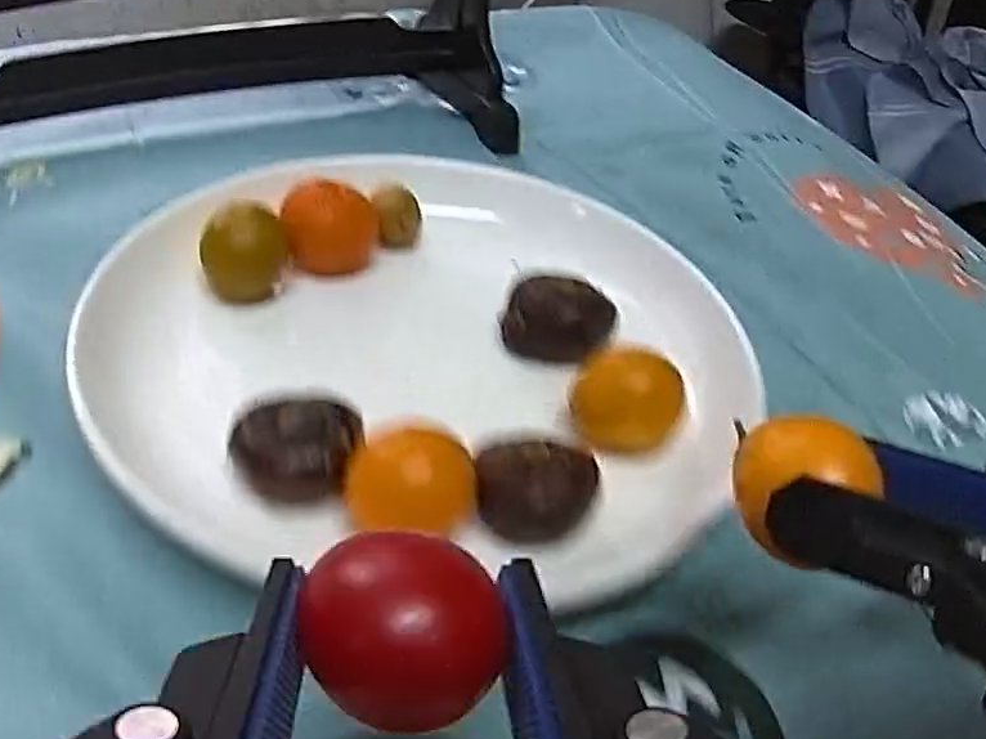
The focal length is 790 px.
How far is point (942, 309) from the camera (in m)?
0.37
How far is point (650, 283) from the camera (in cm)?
34.0
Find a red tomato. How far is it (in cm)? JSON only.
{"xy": [400, 621], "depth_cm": 10.0}
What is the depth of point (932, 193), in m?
0.89
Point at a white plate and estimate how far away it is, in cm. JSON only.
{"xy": [165, 366], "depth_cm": 29.1}
